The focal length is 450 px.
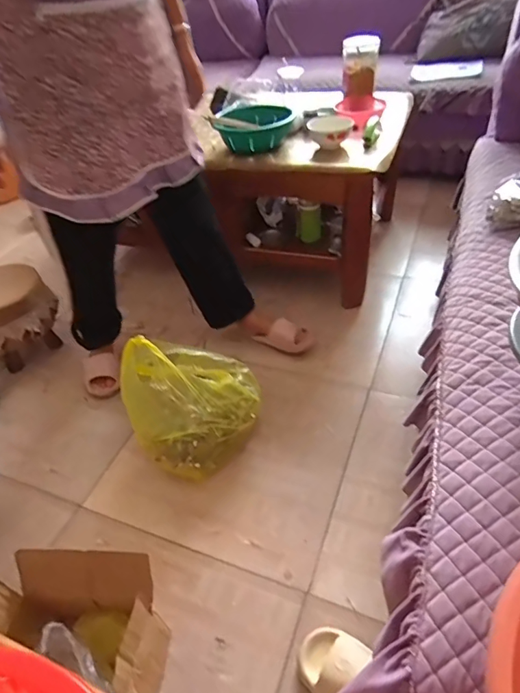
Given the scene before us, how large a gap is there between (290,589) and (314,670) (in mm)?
155

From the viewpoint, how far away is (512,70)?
1286mm

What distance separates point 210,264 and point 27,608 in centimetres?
90.9

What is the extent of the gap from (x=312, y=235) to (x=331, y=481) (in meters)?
0.848

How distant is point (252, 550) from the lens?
1012 mm

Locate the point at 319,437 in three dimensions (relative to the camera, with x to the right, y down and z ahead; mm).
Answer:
(156, 241, 1190)

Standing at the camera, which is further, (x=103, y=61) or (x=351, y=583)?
(x=351, y=583)

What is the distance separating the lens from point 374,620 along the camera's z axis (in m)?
0.898

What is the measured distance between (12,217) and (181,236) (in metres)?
1.410

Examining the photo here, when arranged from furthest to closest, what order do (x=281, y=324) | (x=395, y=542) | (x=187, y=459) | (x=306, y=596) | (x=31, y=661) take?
(x=281, y=324), (x=187, y=459), (x=306, y=596), (x=395, y=542), (x=31, y=661)

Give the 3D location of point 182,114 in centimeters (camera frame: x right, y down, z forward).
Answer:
(-17.5, -52.6, 102.7)

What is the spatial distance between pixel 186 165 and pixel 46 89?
0.348m

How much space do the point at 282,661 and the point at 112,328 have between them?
38.56 inches

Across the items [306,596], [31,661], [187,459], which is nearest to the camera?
[31,661]

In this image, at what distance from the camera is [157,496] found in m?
1.134

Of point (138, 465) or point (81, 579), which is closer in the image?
point (81, 579)

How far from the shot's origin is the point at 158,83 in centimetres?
91.1

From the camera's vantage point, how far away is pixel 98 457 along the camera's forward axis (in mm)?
1224

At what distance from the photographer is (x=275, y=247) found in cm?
166.0

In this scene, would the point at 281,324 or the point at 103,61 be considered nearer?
the point at 103,61

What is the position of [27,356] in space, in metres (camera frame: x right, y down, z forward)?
(-0.800, 0.034, 1.547)

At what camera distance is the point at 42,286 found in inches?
58.13

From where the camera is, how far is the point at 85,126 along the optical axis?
0.866 meters
